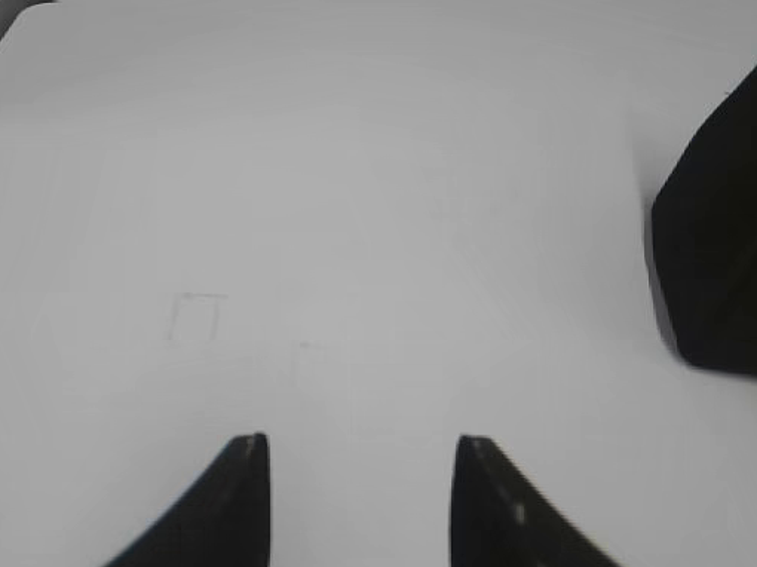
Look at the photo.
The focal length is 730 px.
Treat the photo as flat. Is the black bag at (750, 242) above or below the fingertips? above
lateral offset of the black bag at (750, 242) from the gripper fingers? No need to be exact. right 17 cm
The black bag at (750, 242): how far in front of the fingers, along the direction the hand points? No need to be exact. 20 cm
